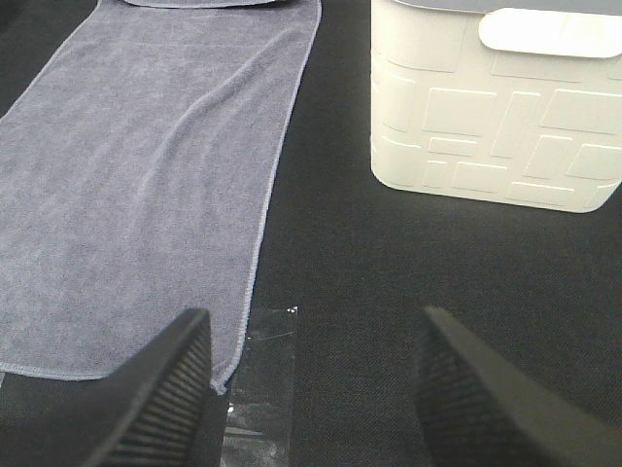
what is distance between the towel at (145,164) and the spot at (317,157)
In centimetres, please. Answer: 16.7 centimeters
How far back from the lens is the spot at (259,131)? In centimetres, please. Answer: 50.2 centimeters
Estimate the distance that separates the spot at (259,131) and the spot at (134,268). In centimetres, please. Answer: 18.8 centimeters
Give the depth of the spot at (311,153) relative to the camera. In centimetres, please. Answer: 48.1 centimeters
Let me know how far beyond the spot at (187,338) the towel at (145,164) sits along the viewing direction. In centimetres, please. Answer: 37.4 centimeters
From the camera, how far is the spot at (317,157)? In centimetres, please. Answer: 47.8 centimeters
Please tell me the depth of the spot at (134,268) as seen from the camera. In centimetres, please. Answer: 39.9 centimeters
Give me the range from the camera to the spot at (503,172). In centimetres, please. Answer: 40.5 centimeters
